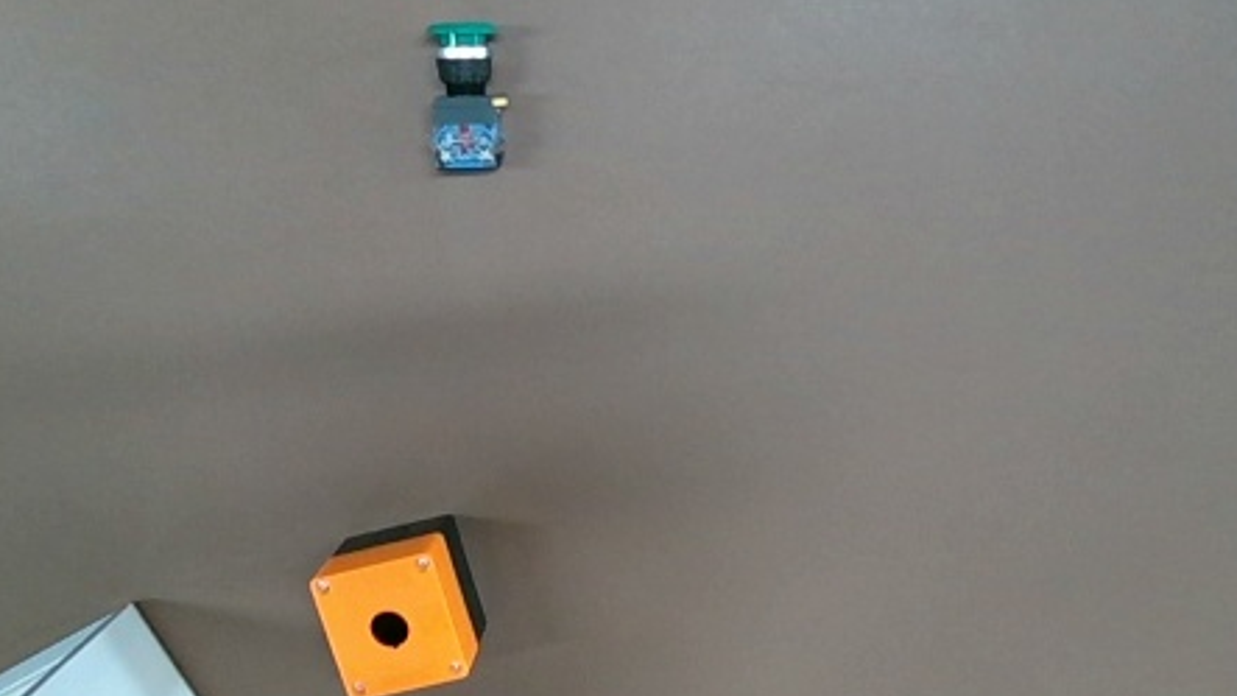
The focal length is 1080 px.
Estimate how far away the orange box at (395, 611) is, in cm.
60.5
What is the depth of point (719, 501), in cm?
65.5
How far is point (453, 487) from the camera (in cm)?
65.6
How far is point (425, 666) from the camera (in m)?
0.613
